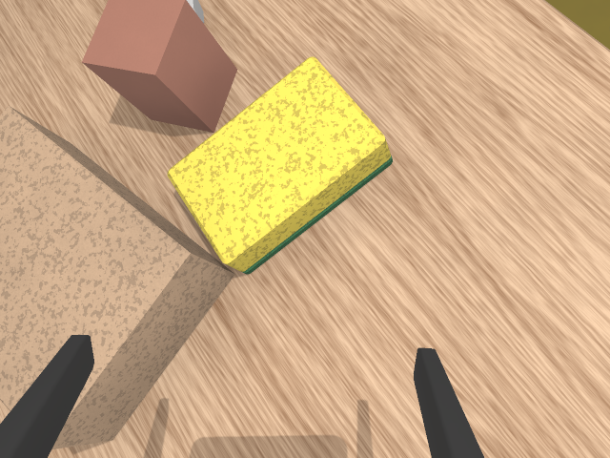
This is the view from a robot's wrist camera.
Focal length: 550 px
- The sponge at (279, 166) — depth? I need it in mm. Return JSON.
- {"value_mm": 254}
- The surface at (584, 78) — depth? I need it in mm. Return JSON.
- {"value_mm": 254}
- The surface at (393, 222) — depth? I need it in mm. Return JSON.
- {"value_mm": 262}
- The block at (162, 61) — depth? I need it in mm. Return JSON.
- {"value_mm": 249}
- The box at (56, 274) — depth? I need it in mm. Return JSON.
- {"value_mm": 248}
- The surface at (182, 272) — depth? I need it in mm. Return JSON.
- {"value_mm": 236}
